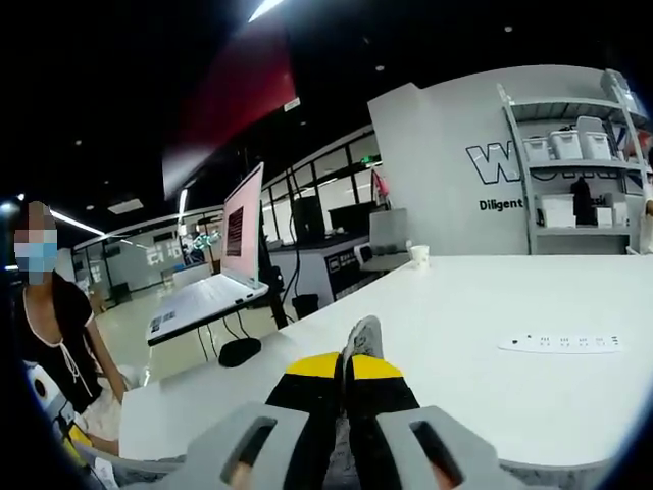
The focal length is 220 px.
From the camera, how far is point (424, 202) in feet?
7.739

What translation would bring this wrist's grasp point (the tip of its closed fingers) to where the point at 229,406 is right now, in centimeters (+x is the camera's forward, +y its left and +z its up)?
(10.7, 17.4, -17.3)

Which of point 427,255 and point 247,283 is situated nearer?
point 247,283

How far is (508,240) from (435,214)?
942 millimetres

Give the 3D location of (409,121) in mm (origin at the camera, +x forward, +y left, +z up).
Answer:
(2185, -893, 1647)

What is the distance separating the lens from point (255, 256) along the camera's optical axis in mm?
387

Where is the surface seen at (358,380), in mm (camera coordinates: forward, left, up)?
(79, -9, -52)

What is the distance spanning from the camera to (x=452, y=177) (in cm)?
209.7

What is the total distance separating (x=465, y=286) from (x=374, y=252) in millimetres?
1825

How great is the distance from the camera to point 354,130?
331.8 centimetres

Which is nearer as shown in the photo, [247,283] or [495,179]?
[247,283]

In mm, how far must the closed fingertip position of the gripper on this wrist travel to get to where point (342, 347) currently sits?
277

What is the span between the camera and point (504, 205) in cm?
177.2

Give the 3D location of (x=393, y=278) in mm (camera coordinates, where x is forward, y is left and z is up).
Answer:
(748, -199, -81)

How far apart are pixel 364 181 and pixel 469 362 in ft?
11.960

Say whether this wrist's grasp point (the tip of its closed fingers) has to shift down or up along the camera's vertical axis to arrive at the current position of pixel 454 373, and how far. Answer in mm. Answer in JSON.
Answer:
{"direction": "down", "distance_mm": 111}

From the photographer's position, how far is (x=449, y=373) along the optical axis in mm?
242

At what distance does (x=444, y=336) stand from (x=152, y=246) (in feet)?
18.869

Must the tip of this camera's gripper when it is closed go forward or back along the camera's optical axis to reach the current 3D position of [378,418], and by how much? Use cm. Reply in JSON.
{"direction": "back", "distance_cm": 7.4}

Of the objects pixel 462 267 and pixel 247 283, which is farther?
pixel 462 267

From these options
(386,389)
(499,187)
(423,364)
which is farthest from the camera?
(499,187)

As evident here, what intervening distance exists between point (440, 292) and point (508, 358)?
0.320 m

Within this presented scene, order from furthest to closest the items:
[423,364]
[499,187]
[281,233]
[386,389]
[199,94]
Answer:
[281,233] > [499,187] > [199,94] > [423,364] > [386,389]

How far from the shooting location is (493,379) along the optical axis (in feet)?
0.637

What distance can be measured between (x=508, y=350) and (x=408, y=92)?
2946 mm

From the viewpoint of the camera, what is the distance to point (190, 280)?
2.760 m

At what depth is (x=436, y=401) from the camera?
0.199m
